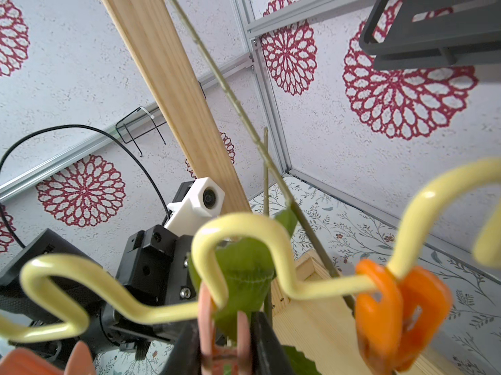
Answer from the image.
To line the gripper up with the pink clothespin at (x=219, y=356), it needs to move 0.3 cm to the left.
